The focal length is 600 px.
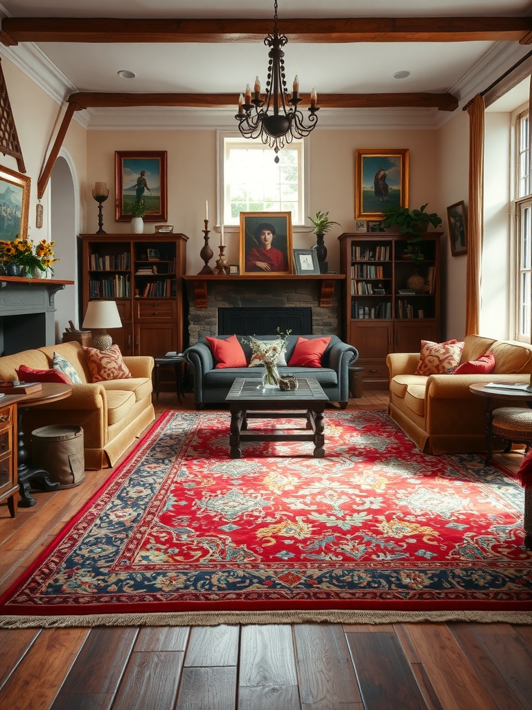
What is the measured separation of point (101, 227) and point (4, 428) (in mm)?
5187

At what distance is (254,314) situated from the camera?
8.12 meters

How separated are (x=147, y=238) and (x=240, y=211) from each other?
1353mm

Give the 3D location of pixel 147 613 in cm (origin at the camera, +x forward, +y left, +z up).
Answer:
(235, 46, -101)

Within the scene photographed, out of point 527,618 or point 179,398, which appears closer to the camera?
point 527,618

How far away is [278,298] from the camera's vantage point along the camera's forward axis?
8.09 metres

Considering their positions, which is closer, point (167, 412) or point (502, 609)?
point (502, 609)

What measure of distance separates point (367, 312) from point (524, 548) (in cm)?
540

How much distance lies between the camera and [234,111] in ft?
26.5

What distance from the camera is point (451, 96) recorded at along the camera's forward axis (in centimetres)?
735

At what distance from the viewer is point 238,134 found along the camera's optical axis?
8.17 metres

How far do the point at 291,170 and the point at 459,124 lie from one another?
7.49 feet

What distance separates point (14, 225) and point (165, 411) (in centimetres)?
248

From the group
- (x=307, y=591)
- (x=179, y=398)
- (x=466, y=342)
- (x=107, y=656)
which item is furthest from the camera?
(x=179, y=398)

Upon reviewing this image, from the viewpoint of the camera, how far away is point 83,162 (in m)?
8.11

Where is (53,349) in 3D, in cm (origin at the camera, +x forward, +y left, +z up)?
(537, 190, 5)

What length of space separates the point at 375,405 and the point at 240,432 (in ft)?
6.90

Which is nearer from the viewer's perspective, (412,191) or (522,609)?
(522,609)

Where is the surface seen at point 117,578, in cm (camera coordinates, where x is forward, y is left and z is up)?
(264, 66, -99)

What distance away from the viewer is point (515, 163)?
21.2 feet

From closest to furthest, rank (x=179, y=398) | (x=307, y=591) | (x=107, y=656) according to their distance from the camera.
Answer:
(x=107, y=656) → (x=307, y=591) → (x=179, y=398)

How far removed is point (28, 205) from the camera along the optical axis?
599cm

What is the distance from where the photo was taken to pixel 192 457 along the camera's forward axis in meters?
4.76
